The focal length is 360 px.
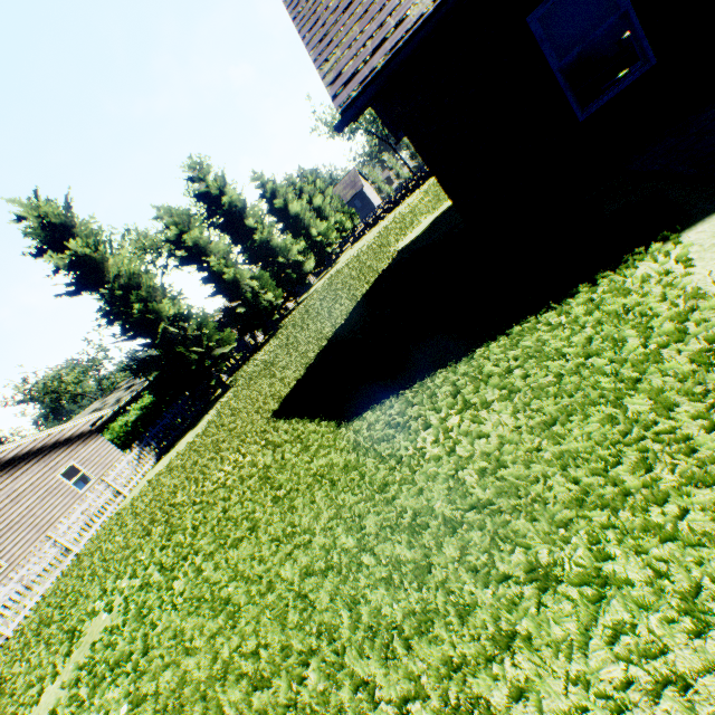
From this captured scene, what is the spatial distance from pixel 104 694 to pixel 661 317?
7.11 m

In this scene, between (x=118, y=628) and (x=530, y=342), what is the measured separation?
22.9ft

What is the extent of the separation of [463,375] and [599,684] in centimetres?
281

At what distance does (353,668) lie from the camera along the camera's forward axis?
7.72 feet

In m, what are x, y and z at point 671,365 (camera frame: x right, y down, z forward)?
(2.13, 0.06, 2.42)

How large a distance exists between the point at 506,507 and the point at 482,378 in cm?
153

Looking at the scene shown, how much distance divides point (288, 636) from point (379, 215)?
135 feet

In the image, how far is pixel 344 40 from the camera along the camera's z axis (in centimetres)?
608

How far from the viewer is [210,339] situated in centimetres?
1745

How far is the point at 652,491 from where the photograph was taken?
1991 millimetres

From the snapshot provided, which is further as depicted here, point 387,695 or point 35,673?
point 35,673

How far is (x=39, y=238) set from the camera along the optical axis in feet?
51.0

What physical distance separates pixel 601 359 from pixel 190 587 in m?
5.46

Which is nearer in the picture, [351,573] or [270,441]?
[351,573]

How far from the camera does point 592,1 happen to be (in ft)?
38.2

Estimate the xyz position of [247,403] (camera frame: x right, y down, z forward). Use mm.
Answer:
(-3434, 1447, 11156)

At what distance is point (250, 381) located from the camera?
48.5 ft

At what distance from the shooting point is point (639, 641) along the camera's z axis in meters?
1.54

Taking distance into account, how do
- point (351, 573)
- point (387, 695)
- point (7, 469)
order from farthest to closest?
1. point (7, 469)
2. point (351, 573)
3. point (387, 695)

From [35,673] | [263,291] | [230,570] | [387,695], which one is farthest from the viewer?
[263,291]

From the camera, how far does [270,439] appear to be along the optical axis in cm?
692

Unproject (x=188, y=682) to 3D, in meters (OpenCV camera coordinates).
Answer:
(-1.57, 3.02, 3.32)

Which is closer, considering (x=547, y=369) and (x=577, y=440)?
(x=577, y=440)
